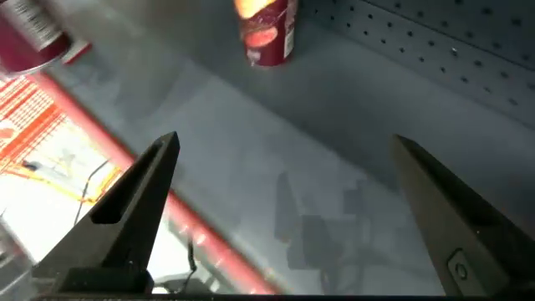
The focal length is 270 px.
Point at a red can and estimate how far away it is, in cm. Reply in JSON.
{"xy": [266, 15], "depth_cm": 29.0}
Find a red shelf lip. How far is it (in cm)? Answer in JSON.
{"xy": [232, 263], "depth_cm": 28.0}
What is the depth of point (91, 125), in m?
0.35
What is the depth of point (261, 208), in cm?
29.8
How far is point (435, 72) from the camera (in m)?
0.33
